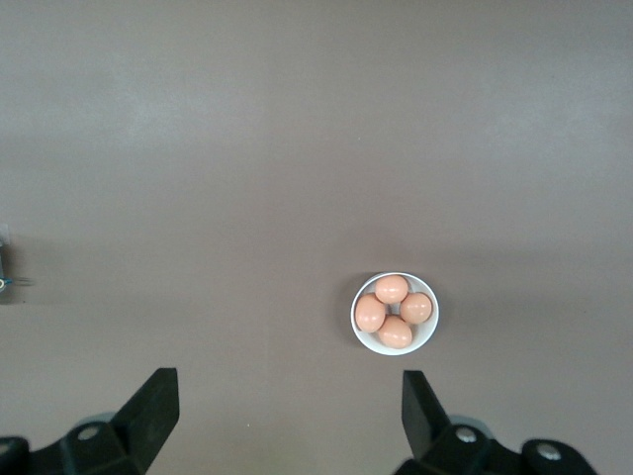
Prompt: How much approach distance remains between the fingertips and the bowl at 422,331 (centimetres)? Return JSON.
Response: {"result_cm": 36}

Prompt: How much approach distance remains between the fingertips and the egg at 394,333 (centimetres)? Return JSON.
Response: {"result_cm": 34}

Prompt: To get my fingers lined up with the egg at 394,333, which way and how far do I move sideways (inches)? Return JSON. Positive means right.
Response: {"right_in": 5}

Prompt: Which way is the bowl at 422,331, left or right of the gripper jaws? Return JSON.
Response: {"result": "right"}

